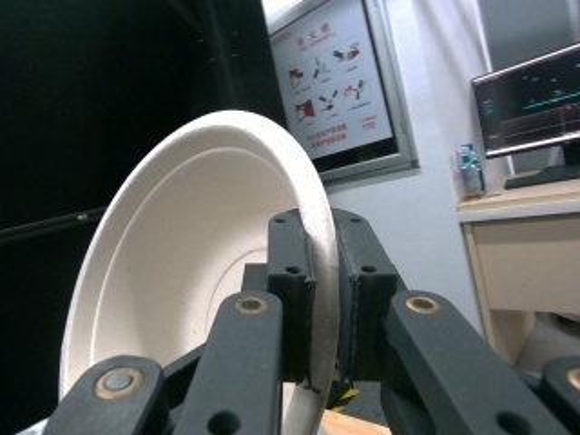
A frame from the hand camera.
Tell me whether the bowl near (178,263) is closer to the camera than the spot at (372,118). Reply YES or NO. YES.
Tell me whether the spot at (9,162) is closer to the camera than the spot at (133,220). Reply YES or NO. NO.
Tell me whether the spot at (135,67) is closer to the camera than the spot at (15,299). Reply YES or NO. NO.
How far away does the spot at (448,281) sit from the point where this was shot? About 1.55 meters.
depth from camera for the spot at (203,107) About 1.62 meters.
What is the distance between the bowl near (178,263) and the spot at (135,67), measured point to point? About 1.43 meters.
